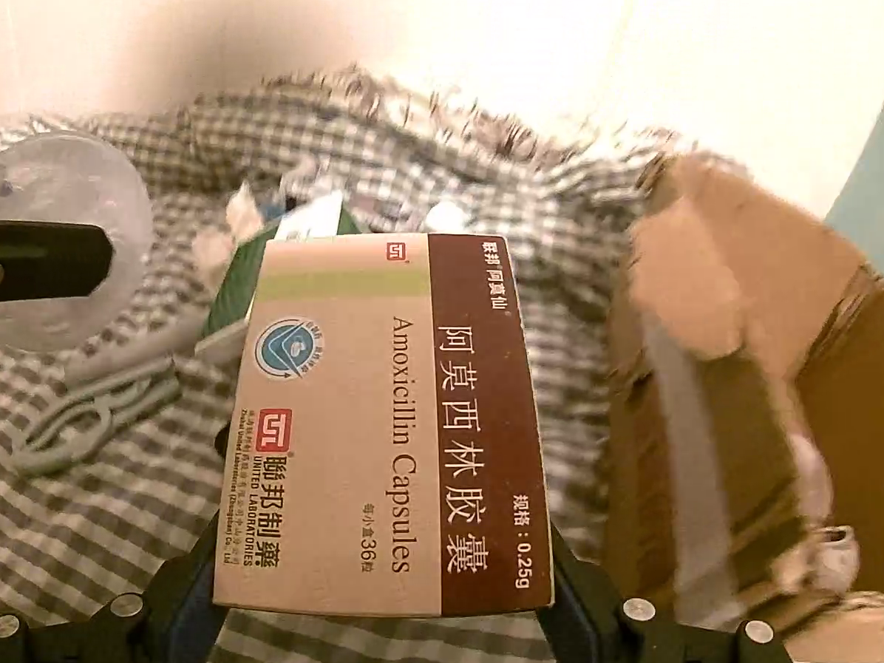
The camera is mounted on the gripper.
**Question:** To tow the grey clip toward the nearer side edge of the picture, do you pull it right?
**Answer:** no

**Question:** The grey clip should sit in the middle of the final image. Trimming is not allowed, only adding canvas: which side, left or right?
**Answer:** left

